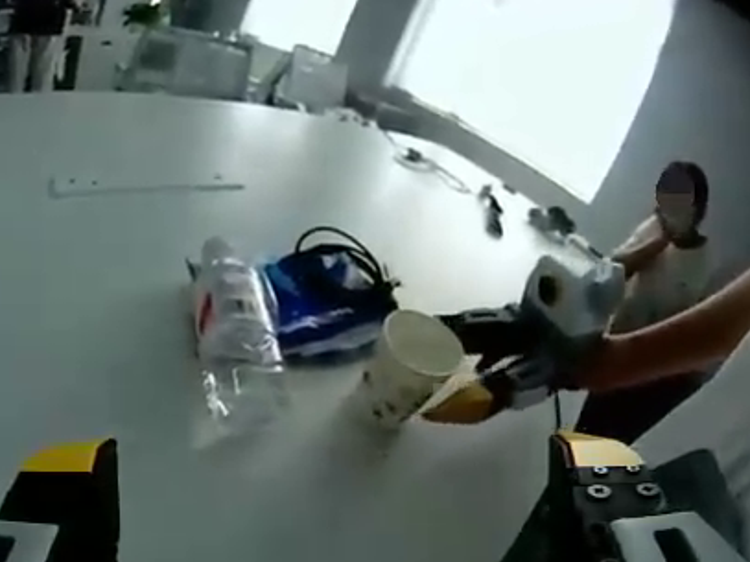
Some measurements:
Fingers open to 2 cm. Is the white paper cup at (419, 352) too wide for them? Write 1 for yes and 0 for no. 1
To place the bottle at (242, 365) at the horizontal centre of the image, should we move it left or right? right
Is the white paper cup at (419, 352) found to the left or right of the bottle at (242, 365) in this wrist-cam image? right
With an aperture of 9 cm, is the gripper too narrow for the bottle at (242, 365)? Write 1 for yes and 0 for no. 0
